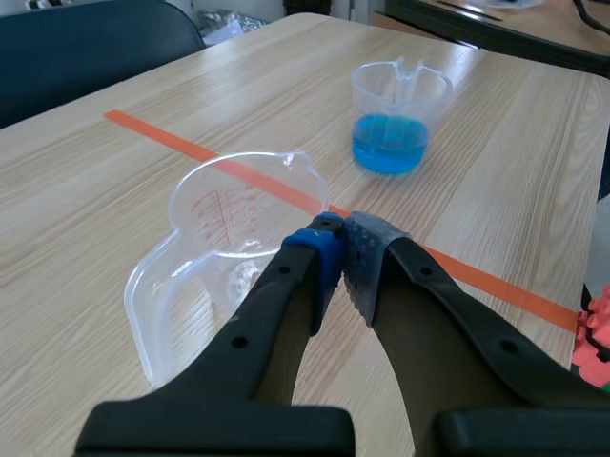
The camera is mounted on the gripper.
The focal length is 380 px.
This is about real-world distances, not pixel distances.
Input: need distance point (96, 233) to point (460, 173)
Output: Approximately 0.36m.
Input: Estimate how far from the lens point (405, 198) is.
Output: It's roughly 0.37m from the lens.
Input: Which would the camera see as farther away: point (366, 300) or point (96, 233)?
Output: That would be point (96, 233).
Input: camera distance: point (460, 173) less than point (24, 229)? Write 1 for yes and 0 for no.
Output: 0
Input: For this image, determine the depth of point (385, 386).
Output: That's 0.23m.
Input: What is the Euclidean distance between point (405, 198) and point (434, 249)?
Output: It comes to 0.07m.
Input: Would you say point (434, 249) lies more than 0.2m from where the camera is? Write 1 for yes and 0 for no.
Output: 1
Input: distance point (385, 386) and point (366, 300)
Output: Estimated: 0.15m.
